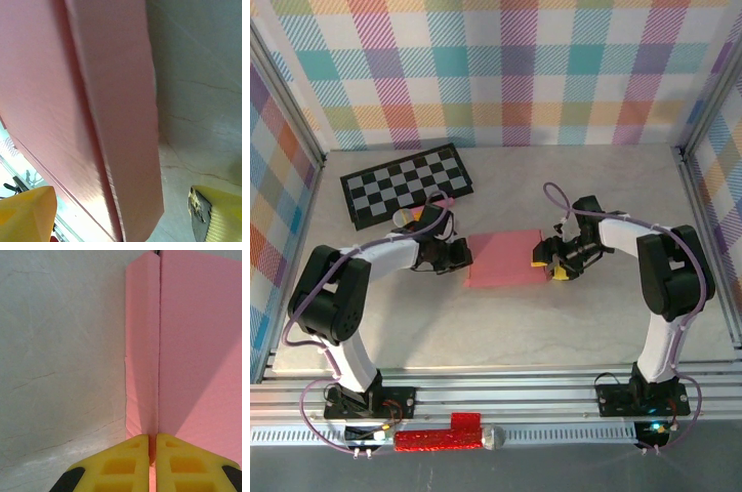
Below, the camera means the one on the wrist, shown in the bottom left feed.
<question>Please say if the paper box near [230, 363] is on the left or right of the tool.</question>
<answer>right</answer>
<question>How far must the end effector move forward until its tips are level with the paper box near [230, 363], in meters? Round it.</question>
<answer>0.05</answer>
